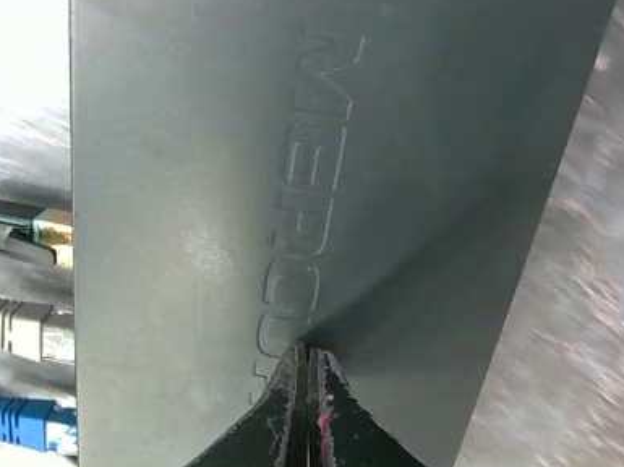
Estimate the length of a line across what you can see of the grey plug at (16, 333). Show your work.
True size ~ 1.5 cm
Edge pixels: (14, 355), (21, 302)
Size in the image = sqrt((21 - 14)**2 + (355 - 302)**2) = 53 px
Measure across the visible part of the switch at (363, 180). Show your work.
True size ~ 9.9 cm
Edge pixels: (72, 180), (551, 180)
Size in the image = 551 - 72 = 479 px
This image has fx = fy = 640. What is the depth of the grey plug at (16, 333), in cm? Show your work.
Depth = focal length * true size / size in the image = 640 * 1.5 / 53 = 18.1 cm
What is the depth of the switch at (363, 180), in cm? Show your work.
Depth = focal length * true size / size in the image = 640 * 9.9 / 479 = 13.2 cm
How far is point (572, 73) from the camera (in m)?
0.118
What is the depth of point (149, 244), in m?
0.138
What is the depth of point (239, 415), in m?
0.160
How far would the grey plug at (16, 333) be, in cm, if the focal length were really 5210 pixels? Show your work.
Depth = focal length * true size / size in the image = 5210 * 1.5 / 53 = 147.5 cm
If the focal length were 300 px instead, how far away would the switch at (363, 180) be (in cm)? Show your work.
Depth = focal length * true size / size in the image = 300 * 9.9 / 479 = 6.2 cm
